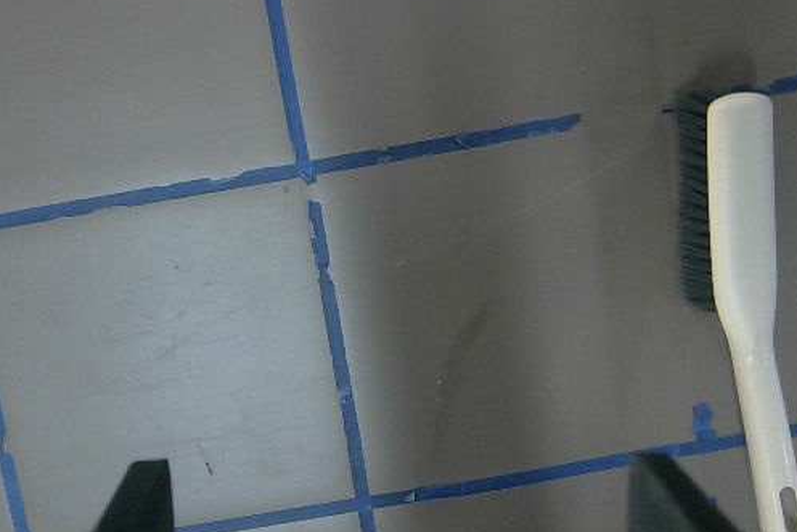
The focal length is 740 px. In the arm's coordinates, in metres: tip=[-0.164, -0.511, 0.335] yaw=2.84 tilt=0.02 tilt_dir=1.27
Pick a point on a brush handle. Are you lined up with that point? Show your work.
Brush handle: at (770, 446)
Spot straight below the gripper: (355, 231)
Gap right in the picture ≈ 0.259 m
Gap up in the picture ≈ -0.133 m
Picture right, in the arm's axes = (cos(yaw), sin(yaw)) = (cos(2.84), sin(2.84)) = (-0.955, 0.297)
Picture up, in the arm's axes = (-sin(yaw), cos(yaw)) = (-0.297, -0.955)
Move = gap right · picture right + gap up · picture up = 0.259 · (-0.955, 0.297) + (-0.133) · (-0.297, -0.955) = (-0.208, 0.204) m
Target = tip + move = (-0.164, -0.511) + (-0.208, 0.204) = (-0.372, -0.307) m
Length of the move = √((-0.208)² + 0.204²) = 0.291 m
Lined up (within 0.02 m)? 0.291 ≥ 0.02, so no
